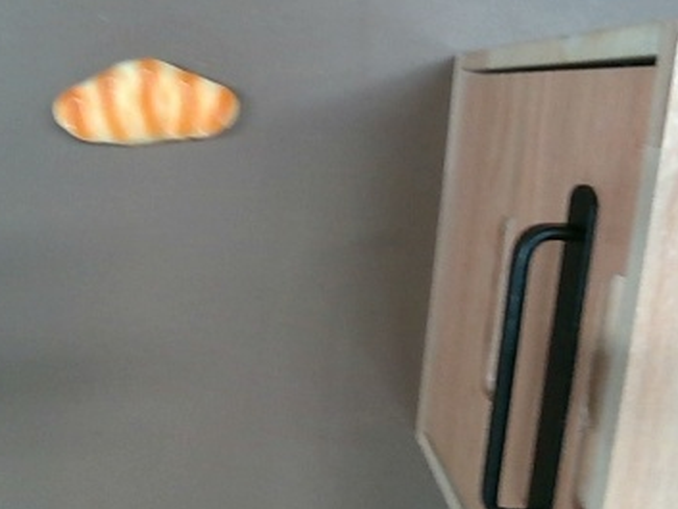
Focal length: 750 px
Question: How far from the camera would you say the black bar handle at x=561, y=360 is? Give it in inches. Roughly is fine. Tell me briefly.
Answer: Depth: 15 inches.

Question: Calculate the distance from pixel x=58, y=108 to the black bar handle at x=561, y=360. Give it in inches. Roughly is fine. Tell me briefly.
Answer: Approximately 16 inches.

Question: the depth at pixel x=58, y=108? Give it in inches. Roughly is fine. Tell me briefly.
Answer: Its depth is about 22 inches.

Question: What's the distance from my viewpoint to pixel x=91, y=396? Give it in inches. Roughly is fine. Tell me briefly.
Answer: It's roughly 25 inches from the lens.

